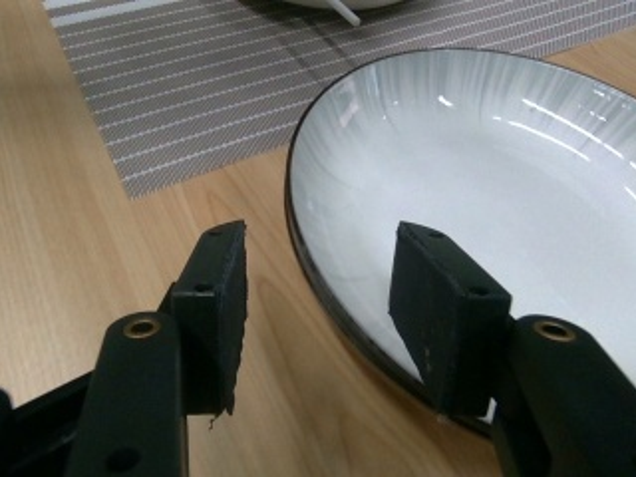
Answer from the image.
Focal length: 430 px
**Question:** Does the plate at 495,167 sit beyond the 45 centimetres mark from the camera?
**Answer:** No

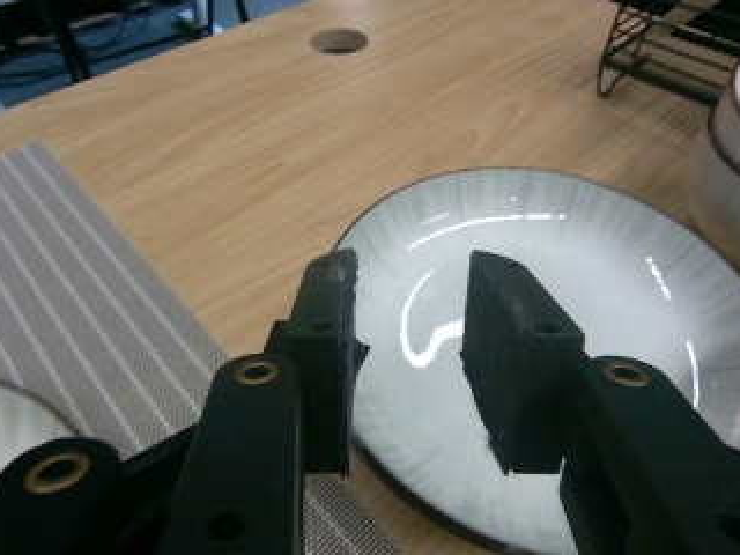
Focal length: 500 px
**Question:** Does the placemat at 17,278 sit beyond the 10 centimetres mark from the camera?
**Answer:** Yes

